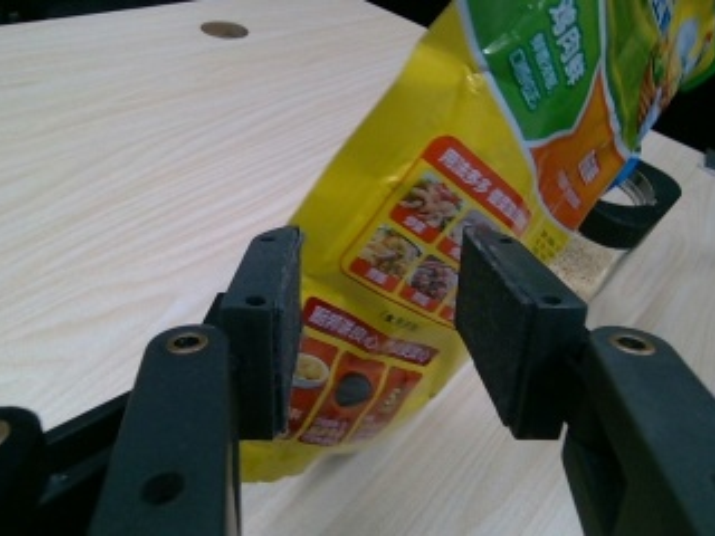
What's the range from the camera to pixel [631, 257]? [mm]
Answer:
Maybe 344mm.
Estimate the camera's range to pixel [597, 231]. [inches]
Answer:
8.8in or so.
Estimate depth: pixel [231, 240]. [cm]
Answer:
I'd estimate 28.2cm.
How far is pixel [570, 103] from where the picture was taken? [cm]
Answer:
12.8cm.
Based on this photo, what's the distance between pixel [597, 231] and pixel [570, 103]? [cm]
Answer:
Just about 11.3cm.
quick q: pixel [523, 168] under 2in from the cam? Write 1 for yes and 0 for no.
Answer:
0
